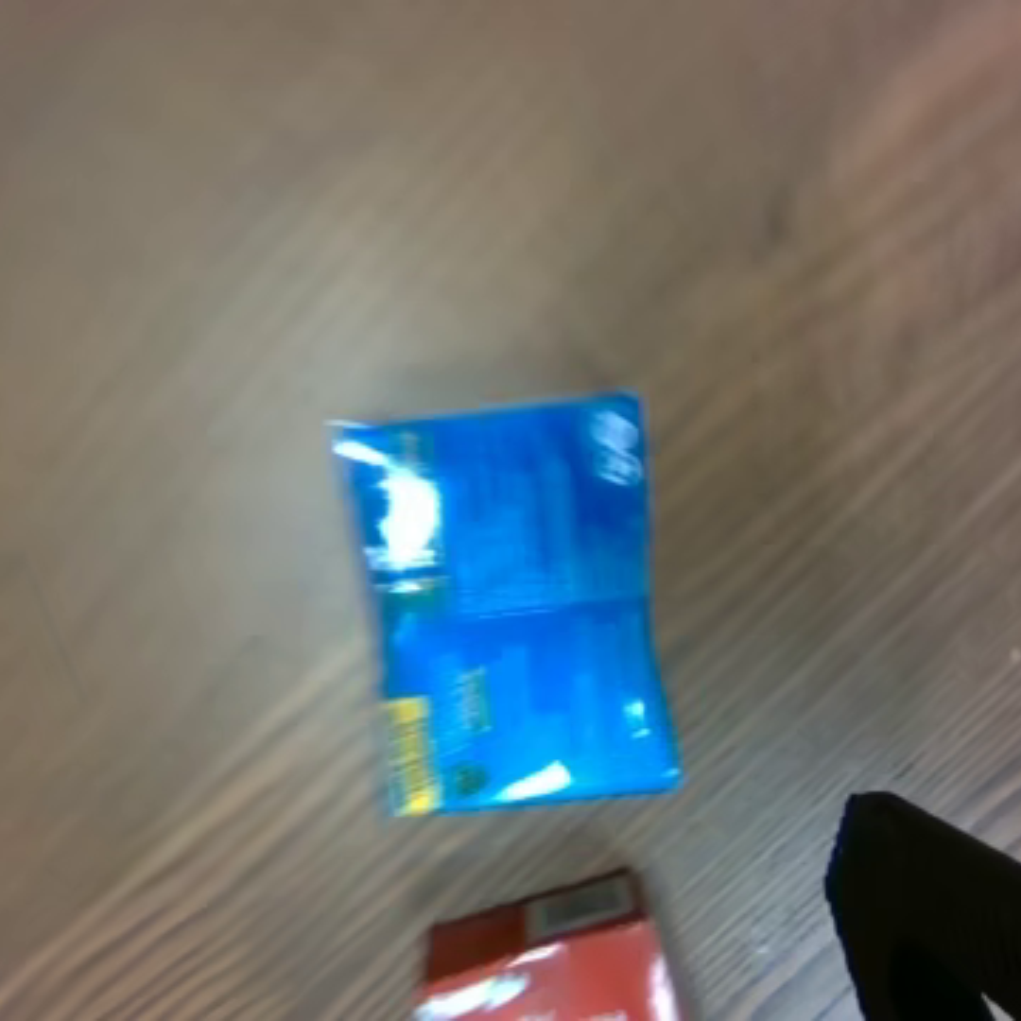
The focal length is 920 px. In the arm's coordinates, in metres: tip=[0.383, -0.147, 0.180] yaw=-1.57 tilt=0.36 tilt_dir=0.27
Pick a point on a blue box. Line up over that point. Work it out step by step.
Blue box: pixel (497, 494)
Where the gripper would land: (441, 584)
Error right in the picture ≈ 0.015 m
Error up in the picture ≈ 0.025 m
Picture right, in the arm's axes = (cos(yaw), sin(yaw)) = (cos(-1.57), sin(-1.57)) = (0.001, -1.000)
Picture up, in the arm's axes = (-sin(yaw), cos(yaw)) = (1.000, 0.001)
Move = error right × picture right + error up × picture up = 0.015 × (0.001, -1.000) + 0.025 × (1.000, 0.001) = (0.025, -0.015) m
Target = tip + move = (0.383, -0.147) + (0.025, -0.015) = (0.408, -0.162) m
Length of the move = √(0.025² + (-0.015)²) = 0.029 m
Lined up before the move (within 0.02 m)? 0.029 ≥ 0.02, so no
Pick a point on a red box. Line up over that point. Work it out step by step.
Red box: pixel (554, 960)
Where the gripper would land: (441, 584)
Error right in the picture ≈ 0.033 m
Error up in the picture ≈ -0.108 m
Picture right, in the arm's axes = (cos(yaw), sin(yaw)) = (cos(-1.57), sin(-1.57)) = (0.001, -1.000)
Picture up, in the arm's axes = (-sin(yaw), cos(yaw)) = (1.000, 0.001)
Move = error right × picture right + error up × picture up = 0.033 × (0.001, -1.000) + (-0.108) × (1.000, 0.001) = (-0.108, -0.033) m
Target = tip + move = (0.383, -0.147) + (-0.108, -0.033) = (0.275, -0.180) m
Length of the move = √((-0.108)² + (-0.033)²) = 0.113 m
Lined up before the move (within 0.02 m)? 0.113 ≥ 0.02, so no
